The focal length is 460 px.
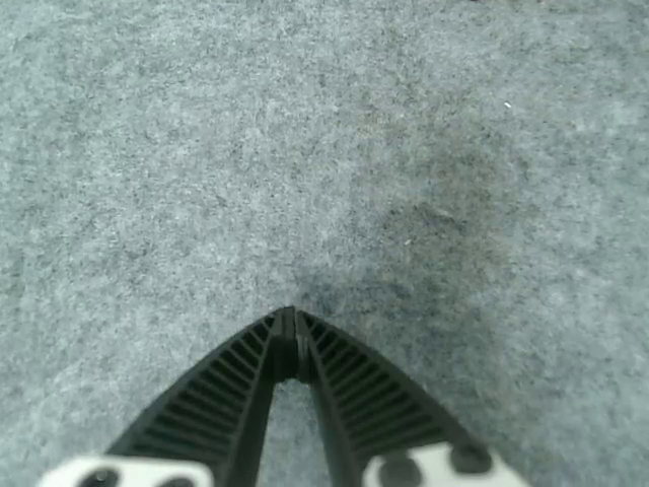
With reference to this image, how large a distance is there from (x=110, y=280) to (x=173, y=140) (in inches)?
2.29

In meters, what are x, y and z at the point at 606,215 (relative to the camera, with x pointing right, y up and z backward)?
(0.104, 0.010, -0.168)

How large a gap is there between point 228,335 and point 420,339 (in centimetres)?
6.5

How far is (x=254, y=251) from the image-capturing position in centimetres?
16.6

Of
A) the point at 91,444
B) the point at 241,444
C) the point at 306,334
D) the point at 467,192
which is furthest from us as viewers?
the point at 467,192

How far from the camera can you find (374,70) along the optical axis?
0.616 ft

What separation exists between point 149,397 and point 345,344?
77 mm

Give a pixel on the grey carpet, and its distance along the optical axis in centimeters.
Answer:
(204,152), 17.7 centimeters

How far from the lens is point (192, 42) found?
0.634ft

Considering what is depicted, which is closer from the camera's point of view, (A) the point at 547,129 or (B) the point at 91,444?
(B) the point at 91,444

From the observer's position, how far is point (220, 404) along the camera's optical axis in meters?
0.093

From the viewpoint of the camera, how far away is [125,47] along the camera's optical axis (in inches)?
7.58

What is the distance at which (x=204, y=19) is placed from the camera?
0.197 metres

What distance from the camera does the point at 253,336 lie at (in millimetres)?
115

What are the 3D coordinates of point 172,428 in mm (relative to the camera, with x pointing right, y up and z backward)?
(-28, -35, -86)

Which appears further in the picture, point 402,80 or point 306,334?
point 402,80

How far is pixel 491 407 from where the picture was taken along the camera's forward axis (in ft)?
0.489

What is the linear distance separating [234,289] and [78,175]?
76mm
